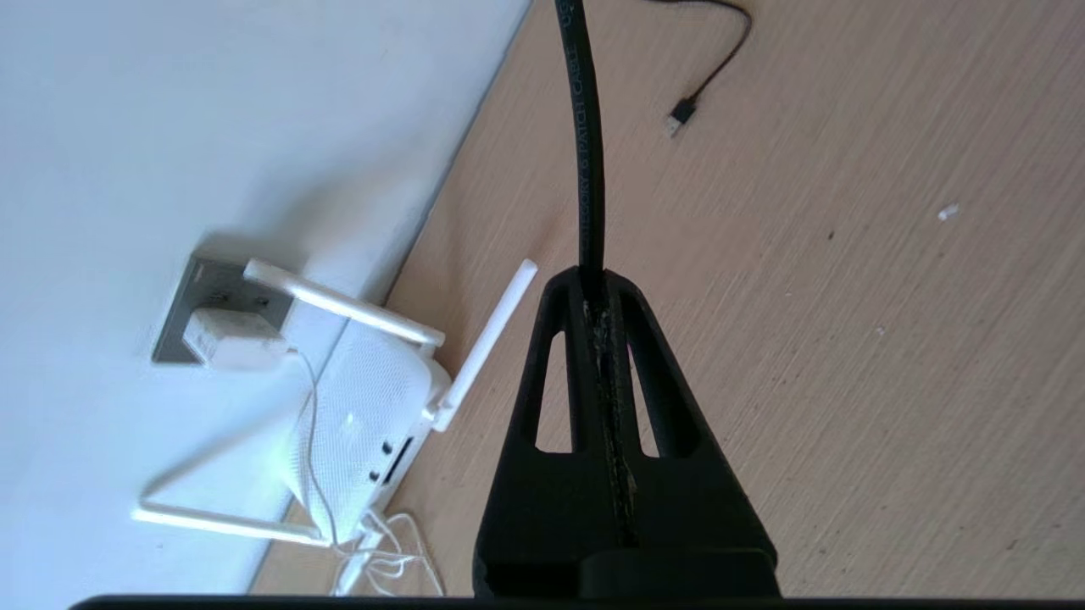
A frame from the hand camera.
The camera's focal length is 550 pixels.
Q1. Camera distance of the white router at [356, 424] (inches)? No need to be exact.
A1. roughly 19 in

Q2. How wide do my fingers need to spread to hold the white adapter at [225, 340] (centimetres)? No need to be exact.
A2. roughly 5 cm

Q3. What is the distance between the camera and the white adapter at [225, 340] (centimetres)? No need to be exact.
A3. roughly 39 cm

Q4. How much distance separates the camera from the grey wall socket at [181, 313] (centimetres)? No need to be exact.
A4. roughly 39 cm

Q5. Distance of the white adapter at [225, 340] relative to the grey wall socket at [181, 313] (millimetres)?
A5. roughly 40 mm

